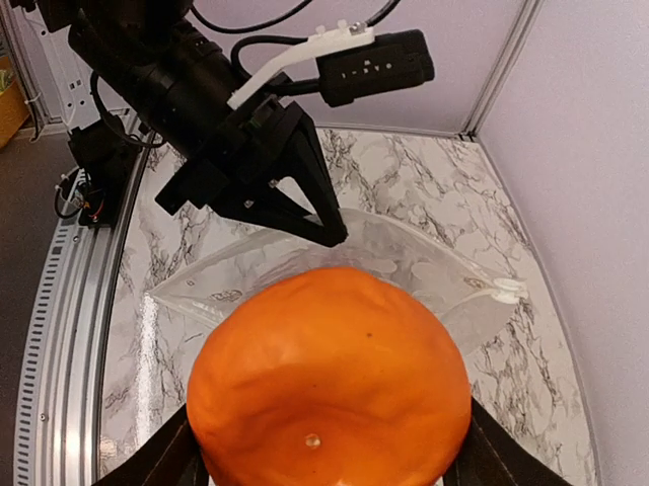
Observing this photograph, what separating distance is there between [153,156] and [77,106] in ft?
0.705

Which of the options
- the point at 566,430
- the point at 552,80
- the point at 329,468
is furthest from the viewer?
the point at 552,80

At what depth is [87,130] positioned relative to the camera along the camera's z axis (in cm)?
40.2

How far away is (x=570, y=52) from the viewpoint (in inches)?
18.19

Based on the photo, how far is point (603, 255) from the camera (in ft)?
1.421

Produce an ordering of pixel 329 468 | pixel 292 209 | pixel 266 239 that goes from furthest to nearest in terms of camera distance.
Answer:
pixel 266 239 > pixel 292 209 > pixel 329 468

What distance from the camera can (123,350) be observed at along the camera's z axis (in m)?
0.387

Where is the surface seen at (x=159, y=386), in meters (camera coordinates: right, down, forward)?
(-0.191, 0.178, 0.372)

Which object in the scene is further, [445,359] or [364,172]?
[364,172]

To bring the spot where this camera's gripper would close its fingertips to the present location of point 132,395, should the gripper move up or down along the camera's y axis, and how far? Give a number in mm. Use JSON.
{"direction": "down", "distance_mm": 138}

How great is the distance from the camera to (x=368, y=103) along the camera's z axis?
0.723 metres

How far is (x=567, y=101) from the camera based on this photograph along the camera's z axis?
19.43 inches

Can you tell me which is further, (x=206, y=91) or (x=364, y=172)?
(x=364, y=172)

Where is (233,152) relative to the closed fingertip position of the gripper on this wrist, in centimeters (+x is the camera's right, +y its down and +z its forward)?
(-4.0, -9.3, 6.5)

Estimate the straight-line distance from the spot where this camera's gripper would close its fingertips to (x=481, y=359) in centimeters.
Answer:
43.9

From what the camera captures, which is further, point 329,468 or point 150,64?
point 150,64

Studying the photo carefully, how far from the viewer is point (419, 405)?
6.8cm

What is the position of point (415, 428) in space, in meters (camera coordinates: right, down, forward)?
(0.022, 0.042, 0.068)

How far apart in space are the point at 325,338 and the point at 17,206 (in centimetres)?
69.1

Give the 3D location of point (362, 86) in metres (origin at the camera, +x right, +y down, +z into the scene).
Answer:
(0.021, -0.070, 0.148)

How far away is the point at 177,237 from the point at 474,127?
714mm

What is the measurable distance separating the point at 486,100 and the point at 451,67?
128 mm

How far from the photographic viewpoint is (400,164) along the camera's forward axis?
64.6 cm

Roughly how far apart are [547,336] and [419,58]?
53.4cm

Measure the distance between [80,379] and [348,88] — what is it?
1.482 ft

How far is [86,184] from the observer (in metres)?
0.489

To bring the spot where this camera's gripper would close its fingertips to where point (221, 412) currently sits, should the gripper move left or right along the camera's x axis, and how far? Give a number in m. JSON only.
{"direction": "left", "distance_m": 0.022}
